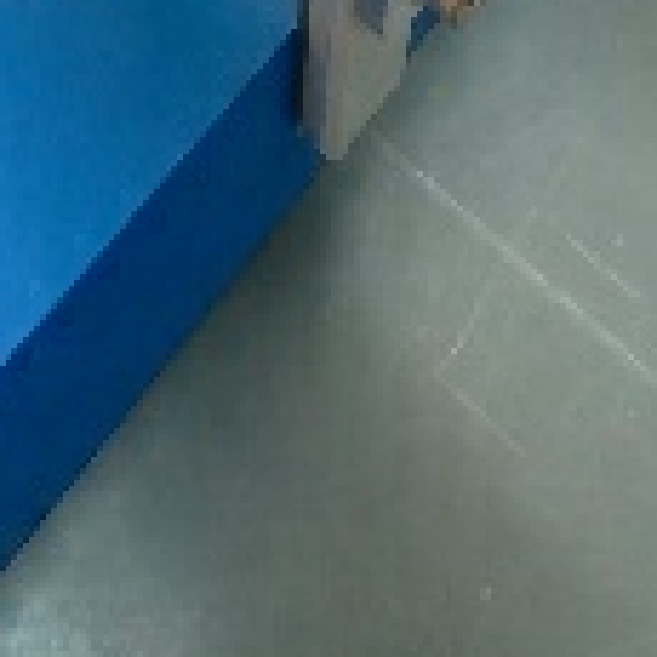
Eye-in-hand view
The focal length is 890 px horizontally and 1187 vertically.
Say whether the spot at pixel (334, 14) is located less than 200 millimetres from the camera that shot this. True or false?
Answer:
true
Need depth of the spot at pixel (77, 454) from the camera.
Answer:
about 12.9 centimetres
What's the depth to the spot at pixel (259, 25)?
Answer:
about 11.9 centimetres
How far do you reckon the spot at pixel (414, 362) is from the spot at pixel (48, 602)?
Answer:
about 6.3 centimetres
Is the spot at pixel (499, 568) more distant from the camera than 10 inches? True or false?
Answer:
false
